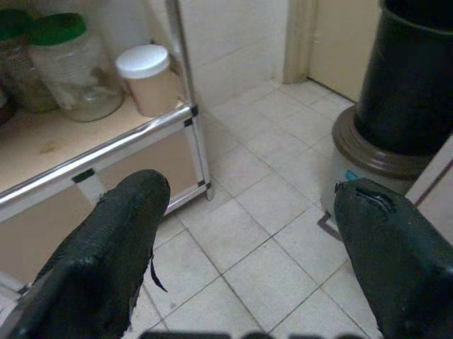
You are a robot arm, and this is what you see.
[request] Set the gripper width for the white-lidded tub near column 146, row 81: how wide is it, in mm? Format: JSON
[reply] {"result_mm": 102}
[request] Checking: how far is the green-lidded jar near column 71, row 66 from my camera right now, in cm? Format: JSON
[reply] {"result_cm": 59.2}
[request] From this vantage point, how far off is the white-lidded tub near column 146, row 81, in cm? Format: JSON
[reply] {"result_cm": 60.8}
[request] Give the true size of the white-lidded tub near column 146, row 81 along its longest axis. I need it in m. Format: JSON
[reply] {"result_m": 0.156}
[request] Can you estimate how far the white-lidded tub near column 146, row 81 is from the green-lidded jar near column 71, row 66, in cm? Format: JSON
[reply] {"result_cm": 15.4}
